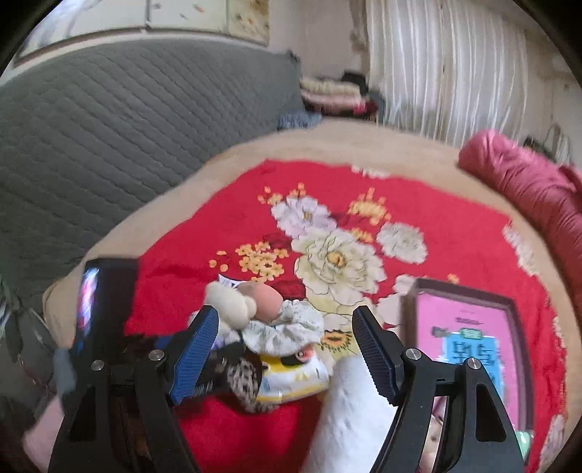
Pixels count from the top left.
From the camera, how far is pixel <457, 115>? No need to be exact. Don't use digits.
Answer: one hundred sixty-eight centimetres
How long would a straight line from pixel <478, 213> to pixel <434, 274> be? No need to be exact. Don't use digits.
Answer: thirty-six centimetres
Ranking pixel <456, 325> and pixel <410, 360> by distance from the camera, which comes out farther?
Answer: pixel <456, 325>
What is the depth value of pixel <421, 301>? No need to be exact. Don't use digits.
Answer: twenty-eight centimetres
